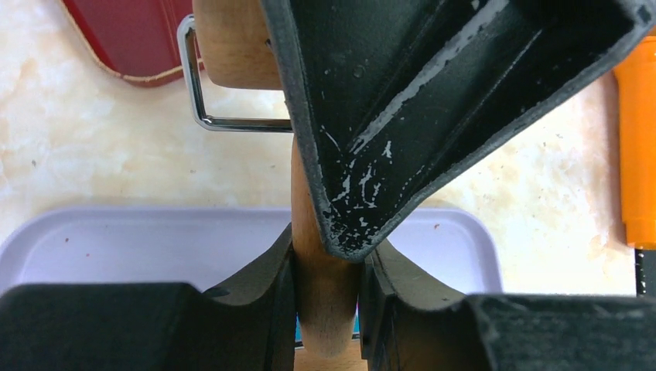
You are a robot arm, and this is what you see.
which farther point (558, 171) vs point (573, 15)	point (558, 171)
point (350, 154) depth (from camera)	7.4 cm
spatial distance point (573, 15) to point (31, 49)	30.2 cm
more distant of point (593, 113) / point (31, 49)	point (593, 113)
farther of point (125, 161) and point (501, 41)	point (125, 161)
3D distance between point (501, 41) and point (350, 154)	3.7 cm
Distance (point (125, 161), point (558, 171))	35.4 cm
